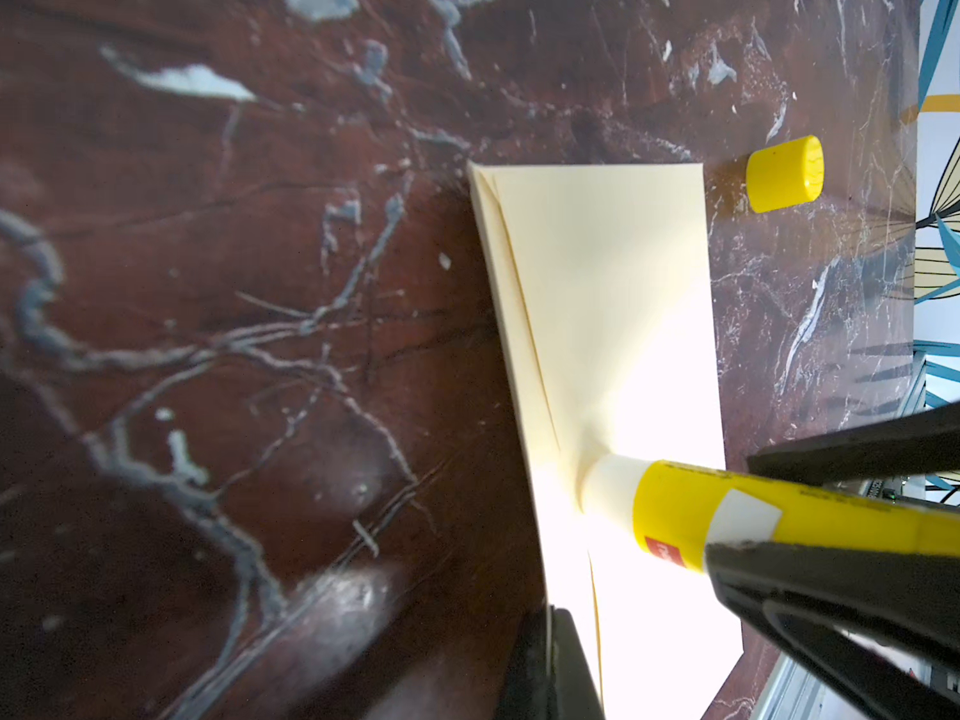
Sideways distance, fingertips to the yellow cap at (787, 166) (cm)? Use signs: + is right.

10.4

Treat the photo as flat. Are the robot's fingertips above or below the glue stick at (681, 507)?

below

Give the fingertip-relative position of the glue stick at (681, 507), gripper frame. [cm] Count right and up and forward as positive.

[3.2, 1.7, 1.6]

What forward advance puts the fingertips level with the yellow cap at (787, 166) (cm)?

14.1

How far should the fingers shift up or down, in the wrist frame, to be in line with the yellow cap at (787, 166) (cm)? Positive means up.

8.2

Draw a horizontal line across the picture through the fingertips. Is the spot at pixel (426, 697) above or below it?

below

